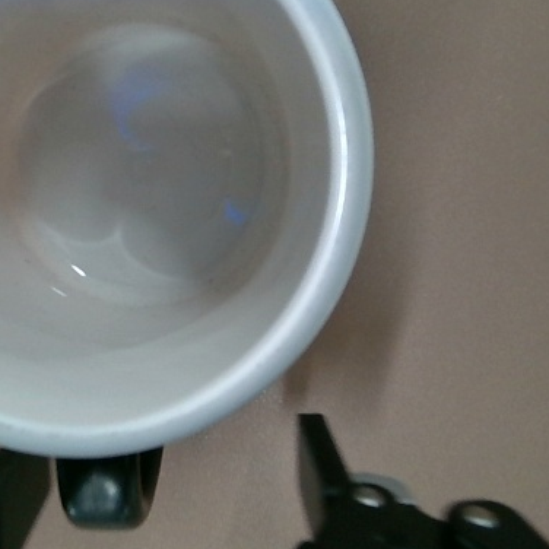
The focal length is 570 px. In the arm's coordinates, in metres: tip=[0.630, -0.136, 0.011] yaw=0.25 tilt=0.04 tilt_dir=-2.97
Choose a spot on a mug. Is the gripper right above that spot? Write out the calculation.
Mug: at (69, 154)
Going straight down, the gripper lands at: (173, 434)
Gap right in the image ≈ -0.031 m
Gap up in the image ≈ 0.081 m
Image right, in the arm's axes = (cos(yaw), sin(yaw)) = (cos(0.25), sin(0.25)) = (0.969, 0.247)
Image up, in the arm's axes = (-sin(yaw), cos(yaw)) = (-0.247, 0.969)
Move = gap right * image right + gap up * image up = -0.031 * (0.969, 0.247) + 0.081 * (-0.247, 0.969) = (-0.050, 0.071) m
Target = tip + move = (0.630, -0.136) + (-0.050, 0.071) = (0.580, -0.065) m
Length of the move = sqrt((-0.050)^2 + 0.071^2) = 0.087 m
Lined up (within 0.02 m)? 0.087 >= 0.02, so no
